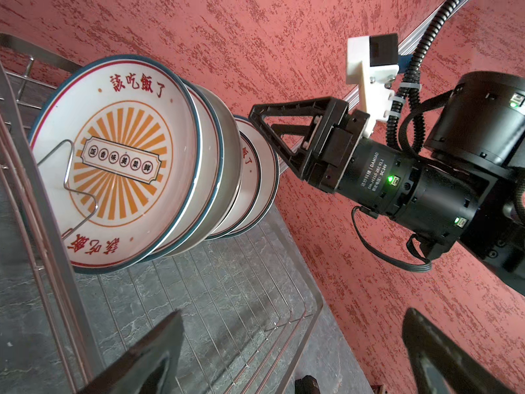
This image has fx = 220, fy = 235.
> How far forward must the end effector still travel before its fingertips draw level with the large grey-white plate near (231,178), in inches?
6.4 inches in the pointing direction.
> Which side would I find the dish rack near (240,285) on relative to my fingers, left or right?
Left.
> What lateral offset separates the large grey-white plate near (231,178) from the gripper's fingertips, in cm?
Probably 6.5 centimeters to the left.
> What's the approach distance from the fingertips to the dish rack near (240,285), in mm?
About 242 millimeters.
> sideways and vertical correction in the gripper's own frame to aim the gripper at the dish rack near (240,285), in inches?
Move 3.8 inches to the left and 9.4 inches down.
